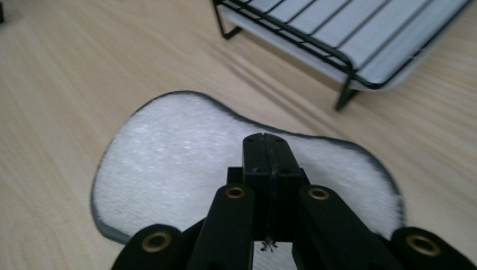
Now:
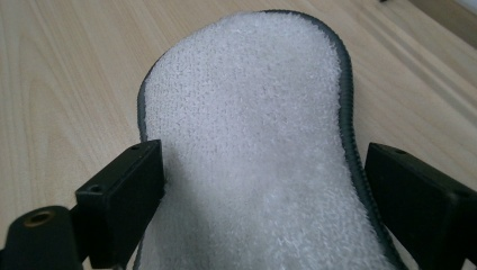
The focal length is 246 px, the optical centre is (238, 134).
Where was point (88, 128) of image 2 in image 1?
[24, 173]
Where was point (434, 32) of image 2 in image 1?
[260, 54]
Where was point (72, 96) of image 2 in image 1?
[10, 152]
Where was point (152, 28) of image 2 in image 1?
[69, 90]
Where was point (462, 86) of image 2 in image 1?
[277, 86]
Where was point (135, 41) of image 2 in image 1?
[57, 101]
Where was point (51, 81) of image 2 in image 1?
out of view
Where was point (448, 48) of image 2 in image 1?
[268, 63]
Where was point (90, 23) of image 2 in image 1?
[20, 95]
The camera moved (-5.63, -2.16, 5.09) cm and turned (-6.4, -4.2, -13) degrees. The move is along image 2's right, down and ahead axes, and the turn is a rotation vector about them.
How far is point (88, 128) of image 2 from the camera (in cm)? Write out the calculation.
Match in image 1: (24, 173)
Lens distortion: small
Corrected for the turn = (24, 173) rotated by (6.4, 4.2, 13) degrees = (54, 100)
Shift in x = 54 - 88 = -34 px
Pixels from centre = 54 - 238 = -184 px
Depth = (focal length · move right - pixels from centre · move ahead) / shift = (246 · (-5.63) - (-184) · 5.09) / (-34) = (-1384.98 - (-936.56)) / (-34) = -448.42 / (-34) = 13.2 cm
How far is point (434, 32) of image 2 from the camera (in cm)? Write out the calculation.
Match in image 1: (260, 54)
Lens distortion: small
Corrected for the turn = (260, 54) rotated by (6.4, 4.2, 13) degrees = (301, 31)
Shift in x = 301 - 434 = -133 px
Pixels from centre = 301 - 238 = 63 px
Depth = (focal length · move right - pixels from centre · move ahead) / shift = (246 · (-5.63) - 63 · 5.09) / (-133) = (-1384.98 - 320.67) / (-133) = -1705.65 / (-133) = 12.8 cm
